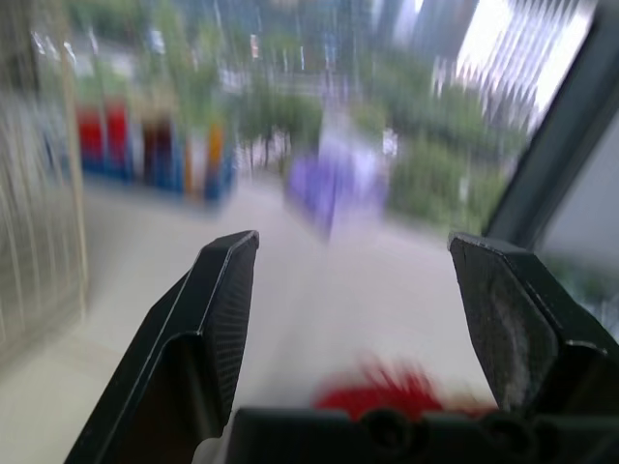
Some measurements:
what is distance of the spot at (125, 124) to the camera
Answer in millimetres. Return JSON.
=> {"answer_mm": 422}
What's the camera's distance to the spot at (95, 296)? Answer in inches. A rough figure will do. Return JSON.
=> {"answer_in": 11}
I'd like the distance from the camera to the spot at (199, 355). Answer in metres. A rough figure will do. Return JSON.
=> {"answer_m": 0.06}
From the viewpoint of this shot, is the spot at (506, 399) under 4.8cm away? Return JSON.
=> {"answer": false}
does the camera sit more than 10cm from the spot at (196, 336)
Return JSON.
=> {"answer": false}
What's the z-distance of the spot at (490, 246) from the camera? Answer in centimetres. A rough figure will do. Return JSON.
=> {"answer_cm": 8}
